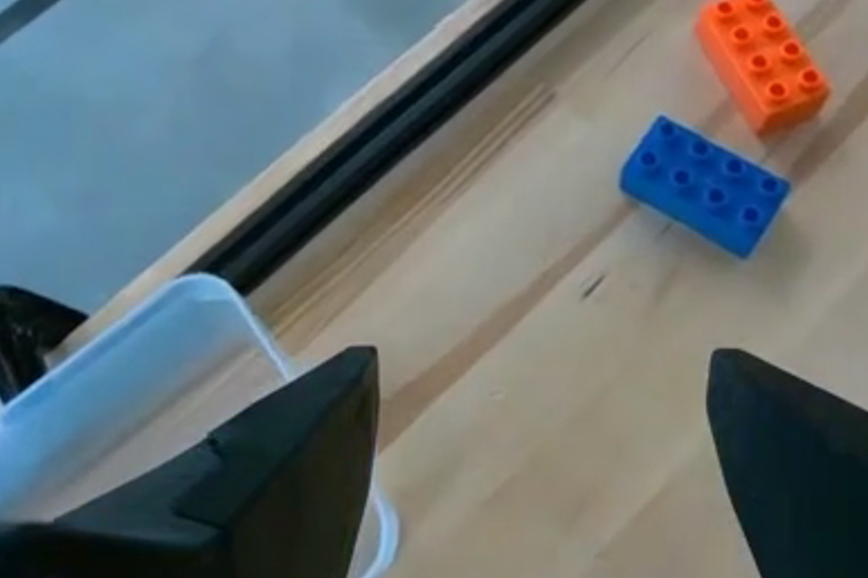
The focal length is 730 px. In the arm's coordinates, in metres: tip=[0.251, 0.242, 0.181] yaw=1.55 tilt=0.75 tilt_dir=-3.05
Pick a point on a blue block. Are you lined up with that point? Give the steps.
Blue block: at (693, 181)
Spot straight below the gripper: (571, 495)
Gap right in the image ≈ 0.057 m
Gap up in the image ≈ 0.122 m
Image right, in the arm's axes = (cos(yaw), sin(yaw)) = (cos(1.55), sin(1.55)) = (0.021, 1.000)
Image up, in the arm's axes = (-sin(yaw), cos(yaw)) = (-1.000, 0.021)
Move = gap right · image right + gap up · image up = 0.057 · (0.021, 1.000) + 0.122 · (-1.000, 0.021) = (-0.121, 0.060) m
New position = tip + move = (0.251, 0.242) + (-0.121, 0.060) = (0.130, 0.302) m
Distance to move = √((-0.121)² + 0.060²) = 0.135 m
Lined up (within 0.02 m)? 0.135 ≥ 0.02, so no
